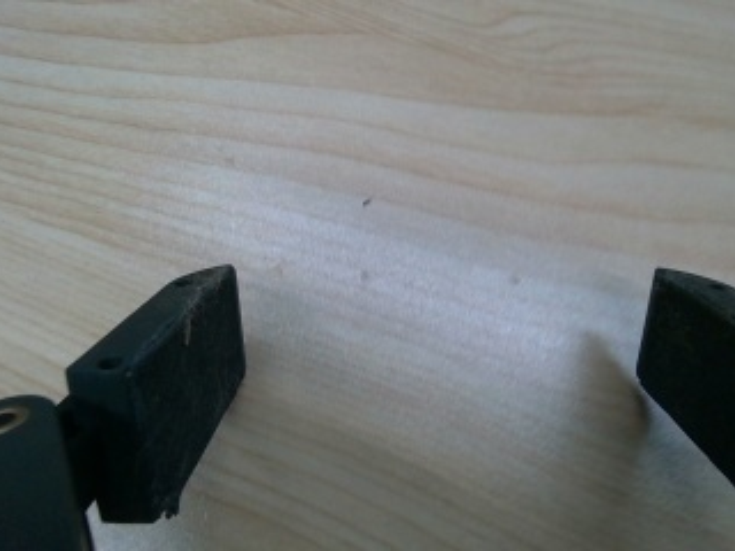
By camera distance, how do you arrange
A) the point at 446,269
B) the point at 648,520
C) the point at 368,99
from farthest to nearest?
the point at 368,99, the point at 446,269, the point at 648,520

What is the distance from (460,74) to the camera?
137 mm

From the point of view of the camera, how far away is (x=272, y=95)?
5.30 inches

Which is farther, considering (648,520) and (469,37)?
(469,37)

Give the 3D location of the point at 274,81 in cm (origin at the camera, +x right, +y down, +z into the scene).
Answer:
(-2.5, -5.3, 13.7)

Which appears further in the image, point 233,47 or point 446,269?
point 233,47

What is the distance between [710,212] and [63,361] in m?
0.15

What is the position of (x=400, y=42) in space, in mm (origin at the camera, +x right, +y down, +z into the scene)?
(10, -67, 142)

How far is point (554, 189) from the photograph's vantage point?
0.12 metres

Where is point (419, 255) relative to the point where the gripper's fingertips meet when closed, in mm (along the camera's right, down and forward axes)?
(-4, -11, 2)

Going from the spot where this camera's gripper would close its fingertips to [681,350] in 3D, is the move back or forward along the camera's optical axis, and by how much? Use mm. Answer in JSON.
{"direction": "back", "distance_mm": 34}

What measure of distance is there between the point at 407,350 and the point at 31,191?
9.7 centimetres

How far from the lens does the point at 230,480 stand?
9.5 centimetres

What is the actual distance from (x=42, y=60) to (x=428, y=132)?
107mm

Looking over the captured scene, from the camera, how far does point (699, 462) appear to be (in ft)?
0.31

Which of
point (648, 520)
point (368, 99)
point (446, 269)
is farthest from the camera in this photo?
point (368, 99)

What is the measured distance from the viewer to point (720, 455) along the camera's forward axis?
69mm

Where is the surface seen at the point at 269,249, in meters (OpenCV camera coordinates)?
(-0.022, -0.006, 0.115)

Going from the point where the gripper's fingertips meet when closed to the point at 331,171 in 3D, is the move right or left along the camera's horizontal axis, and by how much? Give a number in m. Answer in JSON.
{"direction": "left", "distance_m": 0.025}

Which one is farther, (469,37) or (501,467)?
(469,37)

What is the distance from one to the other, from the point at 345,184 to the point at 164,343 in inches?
2.63

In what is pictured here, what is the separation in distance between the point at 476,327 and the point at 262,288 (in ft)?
0.15

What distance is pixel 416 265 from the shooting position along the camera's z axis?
0.11 m

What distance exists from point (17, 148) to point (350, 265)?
9.0 cm

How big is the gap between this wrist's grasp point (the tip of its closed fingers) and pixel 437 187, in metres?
0.03

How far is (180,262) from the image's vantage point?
11.4 cm

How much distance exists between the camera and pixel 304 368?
0.340 feet
